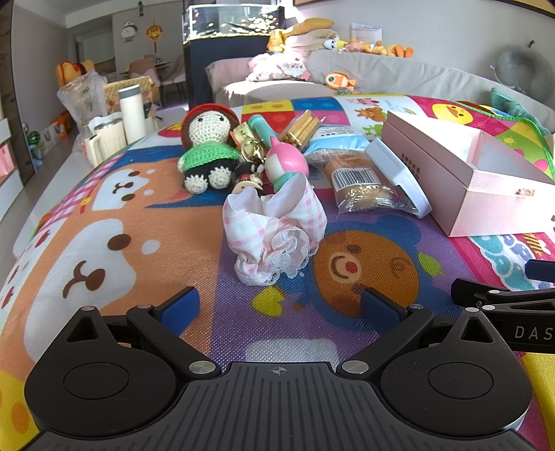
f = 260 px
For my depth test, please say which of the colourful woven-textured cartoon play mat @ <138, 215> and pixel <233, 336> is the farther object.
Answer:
The more distant is the colourful woven-textured cartoon play mat @ <138, 215>.
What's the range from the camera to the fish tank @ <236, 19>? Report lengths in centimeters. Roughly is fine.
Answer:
Roughly 182 centimeters from the viewpoint.
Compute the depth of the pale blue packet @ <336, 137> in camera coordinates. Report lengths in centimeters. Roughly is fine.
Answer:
28 centimeters or so.
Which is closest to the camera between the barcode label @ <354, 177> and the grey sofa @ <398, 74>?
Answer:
The barcode label is closer to the camera.
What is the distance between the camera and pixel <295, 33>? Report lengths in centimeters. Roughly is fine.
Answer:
I'd say 166 centimeters.
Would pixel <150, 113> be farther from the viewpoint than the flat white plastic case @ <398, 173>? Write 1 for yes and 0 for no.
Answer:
1
